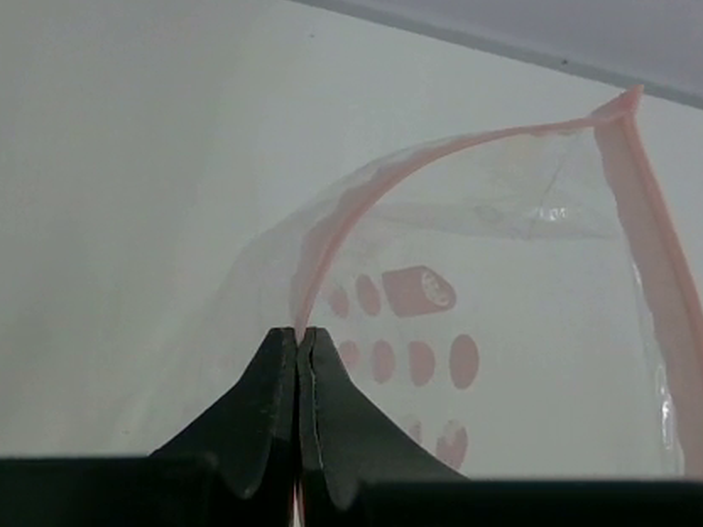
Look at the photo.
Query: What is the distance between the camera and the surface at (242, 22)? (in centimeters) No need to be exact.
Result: 57 centimeters
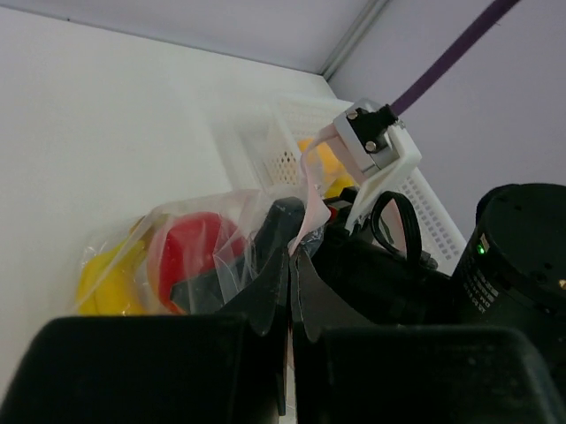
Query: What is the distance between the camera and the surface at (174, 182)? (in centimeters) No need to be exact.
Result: 44 centimeters
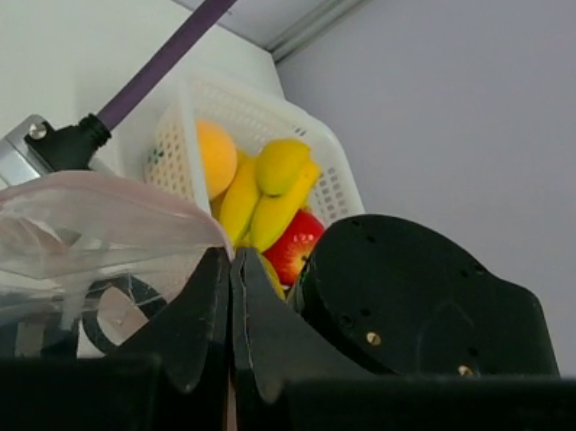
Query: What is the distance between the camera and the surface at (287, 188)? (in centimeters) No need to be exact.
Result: 54 centimeters
